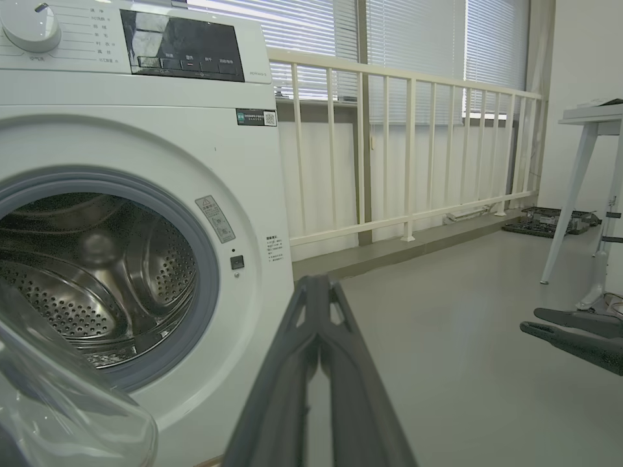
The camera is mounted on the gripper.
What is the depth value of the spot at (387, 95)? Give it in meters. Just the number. 1.52
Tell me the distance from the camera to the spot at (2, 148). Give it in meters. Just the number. 0.35
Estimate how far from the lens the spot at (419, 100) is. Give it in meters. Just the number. 1.67
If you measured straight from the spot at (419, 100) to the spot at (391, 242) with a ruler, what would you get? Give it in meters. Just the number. 0.79
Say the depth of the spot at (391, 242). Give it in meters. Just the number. 1.84
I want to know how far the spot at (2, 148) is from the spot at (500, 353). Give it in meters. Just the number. 1.16
